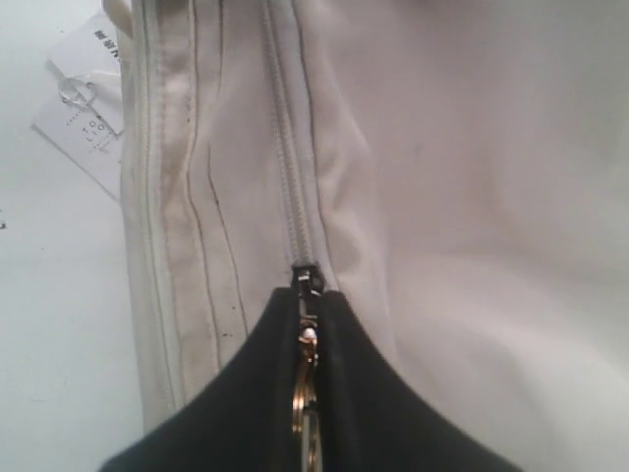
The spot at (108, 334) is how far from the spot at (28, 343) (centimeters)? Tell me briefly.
The spot at (108, 334) lies at a distance from the spot at (28, 343) of about 4.6 cm.
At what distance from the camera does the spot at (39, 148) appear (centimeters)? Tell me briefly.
In this image, the depth of the spot at (39, 148) is roughly 30.8 cm.
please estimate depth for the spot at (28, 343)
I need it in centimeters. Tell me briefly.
Looking through the camera, the spot at (28, 343) is about 29.7 cm away.
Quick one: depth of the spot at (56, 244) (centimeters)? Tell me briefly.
The distance from the camera to the spot at (56, 244) is 30.3 cm.
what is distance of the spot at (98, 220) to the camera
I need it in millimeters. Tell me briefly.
The spot at (98, 220) sits 308 mm from the camera.
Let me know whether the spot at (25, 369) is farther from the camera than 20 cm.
Yes
